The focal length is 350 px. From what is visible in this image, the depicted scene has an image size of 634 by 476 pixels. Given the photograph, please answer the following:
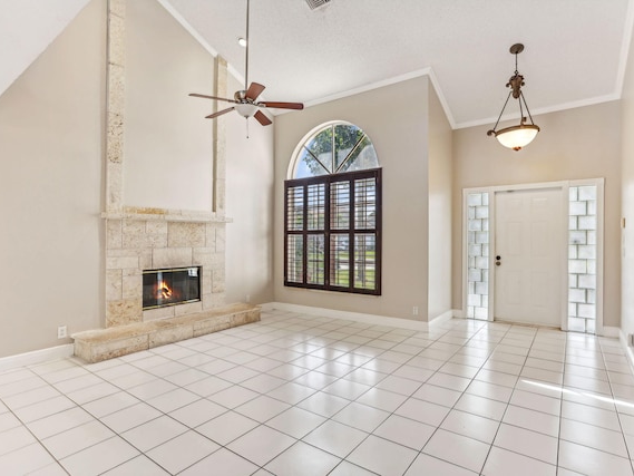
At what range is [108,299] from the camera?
14.2ft

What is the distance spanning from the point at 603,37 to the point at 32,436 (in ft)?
21.6

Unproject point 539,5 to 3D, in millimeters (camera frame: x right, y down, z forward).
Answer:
(2366, -2473, 3745)

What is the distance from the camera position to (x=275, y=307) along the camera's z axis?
263 inches

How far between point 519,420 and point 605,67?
4.53m

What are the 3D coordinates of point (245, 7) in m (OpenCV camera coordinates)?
(-0.92, -2.98, 4.54)

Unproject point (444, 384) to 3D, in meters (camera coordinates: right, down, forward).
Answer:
(1.18, 1.36, 3.28)

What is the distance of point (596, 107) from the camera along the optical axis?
5.00 meters

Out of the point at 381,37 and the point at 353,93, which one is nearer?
the point at 381,37

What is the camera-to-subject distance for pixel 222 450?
222 centimetres

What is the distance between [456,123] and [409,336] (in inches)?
145

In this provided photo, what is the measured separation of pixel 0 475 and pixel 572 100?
710 cm

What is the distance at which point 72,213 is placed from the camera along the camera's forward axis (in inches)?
158

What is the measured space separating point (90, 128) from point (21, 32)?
84.6 inches

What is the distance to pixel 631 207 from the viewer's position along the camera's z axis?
158 inches

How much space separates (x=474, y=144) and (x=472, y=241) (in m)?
1.64

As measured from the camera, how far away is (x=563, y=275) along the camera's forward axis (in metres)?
5.20

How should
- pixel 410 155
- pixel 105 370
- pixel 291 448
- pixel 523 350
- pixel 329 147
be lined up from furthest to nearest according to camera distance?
pixel 329 147 → pixel 410 155 → pixel 523 350 → pixel 105 370 → pixel 291 448

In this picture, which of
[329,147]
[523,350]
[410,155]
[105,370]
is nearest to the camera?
[105,370]

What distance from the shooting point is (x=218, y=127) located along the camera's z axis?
559 centimetres

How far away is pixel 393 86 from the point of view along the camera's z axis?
533 cm

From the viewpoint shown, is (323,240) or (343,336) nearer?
(343,336)

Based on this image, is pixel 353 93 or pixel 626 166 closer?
pixel 626 166
